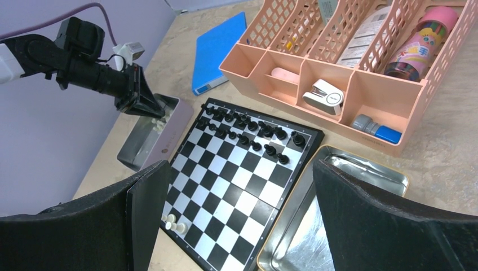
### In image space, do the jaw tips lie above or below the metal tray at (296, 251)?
The jaw tips appear above the metal tray at (296, 251) in the shot.

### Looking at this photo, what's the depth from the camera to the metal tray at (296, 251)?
The depth is 34.3 cm.

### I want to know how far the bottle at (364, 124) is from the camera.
Looks like 34.1 cm.

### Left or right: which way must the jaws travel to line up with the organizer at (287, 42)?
The organizer at (287, 42)? right.

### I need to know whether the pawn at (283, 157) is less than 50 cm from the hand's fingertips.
yes

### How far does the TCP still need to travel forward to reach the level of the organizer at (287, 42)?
About 34.6 cm, forward only.

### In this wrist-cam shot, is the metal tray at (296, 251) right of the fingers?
yes

